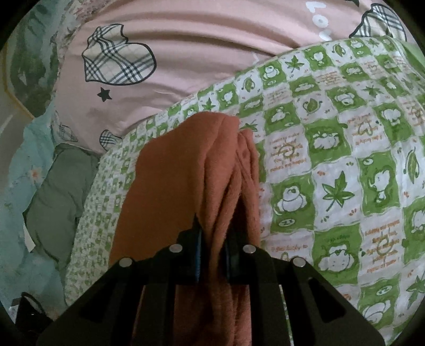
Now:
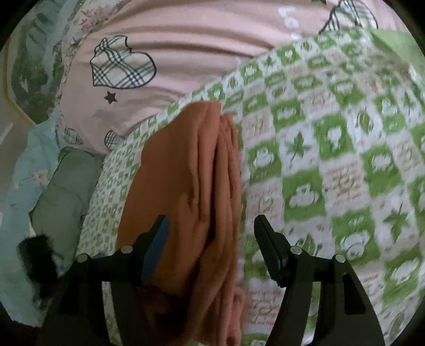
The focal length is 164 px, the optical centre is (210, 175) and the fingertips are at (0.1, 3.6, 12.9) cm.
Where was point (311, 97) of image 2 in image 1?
[356, 123]
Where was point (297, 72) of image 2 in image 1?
[331, 82]
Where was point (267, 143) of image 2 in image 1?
[298, 180]
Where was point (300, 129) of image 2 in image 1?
[343, 168]
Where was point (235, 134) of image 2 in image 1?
[256, 160]
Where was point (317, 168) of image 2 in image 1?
[358, 225]
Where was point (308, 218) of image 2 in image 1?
[337, 285]
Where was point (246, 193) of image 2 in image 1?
[266, 242]
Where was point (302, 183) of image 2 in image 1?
[337, 243]
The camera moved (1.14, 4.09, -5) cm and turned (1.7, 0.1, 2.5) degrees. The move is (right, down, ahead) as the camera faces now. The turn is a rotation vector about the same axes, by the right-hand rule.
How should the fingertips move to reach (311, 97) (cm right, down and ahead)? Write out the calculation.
In image 1: (356, 123)
Lens distortion: too large to triangulate
Depth ≈ 15.5 cm
Right of the camera ≈ 12.3 cm
Down from the camera ≈ -9.4 cm
Offset = (right, down, depth) - fingertips = (12.3, -9.4, 15.5) - (0.1, 3.6, 12.9) = (12.2, -13.0, 2.6) cm
Between the fingers? no
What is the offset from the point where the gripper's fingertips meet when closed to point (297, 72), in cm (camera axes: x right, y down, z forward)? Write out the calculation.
In image 1: (331, 82)
Lens distortion: too large to triangulate
Depth ≈ 18.7 cm
Right of the camera ≈ 13.2 cm
Down from the camera ≈ -15.7 cm
Offset = (right, down, depth) - fingertips = (13.2, -15.7, 18.7) - (0.1, 3.6, 12.9) = (13.1, -19.3, 5.8) cm
Between the fingers? no
